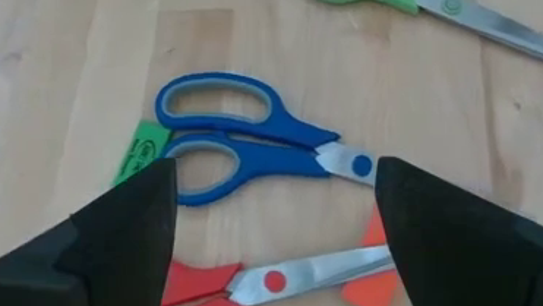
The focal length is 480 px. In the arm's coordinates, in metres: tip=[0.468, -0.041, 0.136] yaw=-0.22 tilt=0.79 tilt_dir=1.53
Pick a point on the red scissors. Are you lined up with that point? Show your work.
Red scissors: pixel (237, 289)
Spot straight below the gripper: (309, 251)
Gap right in the image ≈ -0.035 m
Gap up in the image ≈ -0.017 m
Image right, in the arm's axes = (cos(yaw), sin(yaw)) = (cos(-0.22), sin(-0.22)) = (0.976, -0.218)
Image up, in the arm's axes = (-sin(yaw), cos(yaw)) = (0.218, 0.976)
Move = gap right × image right + gap up × image up = -0.035 × (0.976, -0.218) + (-0.017) × (0.218, 0.976) = (-0.038, -0.009) m
Target = tip + move = (0.468, -0.041) + (-0.038, -0.009) = (0.430, -0.050) m
Distance to move = √((-0.038)² + (-0.009)²) = 0.039 m
Lined up (within 0.02 m)? 0.039 ≥ 0.02, so no
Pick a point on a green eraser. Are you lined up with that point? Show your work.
Green eraser: pixel (152, 136)
Spot straight below the gripper: (309, 251)
Gap right in the image ≈ -0.083 m
Gap up in the image ≈ 0.062 m
Image right, in the arm's axes = (cos(yaw), sin(yaw)) = (cos(-0.22), sin(-0.22)) = (0.976, -0.218)
Image up, in the arm's axes = (-sin(yaw), cos(yaw)) = (0.218, 0.976)
Move = gap right × image right + gap up × image up = -0.083 × (0.976, -0.218) + 0.062 × (0.218, 0.976) = (-0.067, 0.079) m
Target = tip + move = (0.468, -0.041) + (-0.067, 0.079) = (0.401, 0.038) m
Distance to move = √((-0.067)² + 0.079²) = 0.104 m
Lined up (within 0.02 m)? 0.104 ≥ 0.02, so no
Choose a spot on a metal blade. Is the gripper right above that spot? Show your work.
Metal blade: pixel (455, 8)
Spot straight below the gripper: (309, 251)
Gap right in the image ≈ 0.087 m
Gap up in the image ≈ 0.123 m
Image right, in the arm's axes = (cos(yaw), sin(yaw)) = (cos(-0.22), sin(-0.22)) = (0.976, -0.218)
Image up, in the arm's axes = (-sin(yaw), cos(yaw)) = (0.218, 0.976)
Move = gap right × image right + gap up × image up = 0.087 × (0.976, -0.218) + 0.123 × (0.218, 0.976) = (0.112, 0.101) m
Target = tip + move = (0.468, -0.041) + (0.112, 0.101) = (0.580, 0.060) m
Distance to move = √(0.112² + 0.101²) = 0.151 m
Lined up (within 0.02 m)? 0.151 ≥ 0.02, so no
